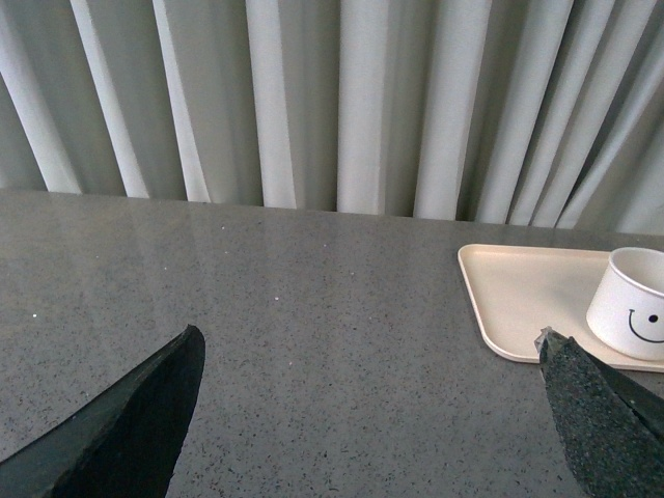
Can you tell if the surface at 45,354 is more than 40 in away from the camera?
no
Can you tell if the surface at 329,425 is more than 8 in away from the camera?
yes
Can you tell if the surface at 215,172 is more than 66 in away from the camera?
no
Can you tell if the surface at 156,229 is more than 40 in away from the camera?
no
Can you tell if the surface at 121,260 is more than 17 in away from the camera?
yes
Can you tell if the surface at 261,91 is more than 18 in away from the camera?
yes
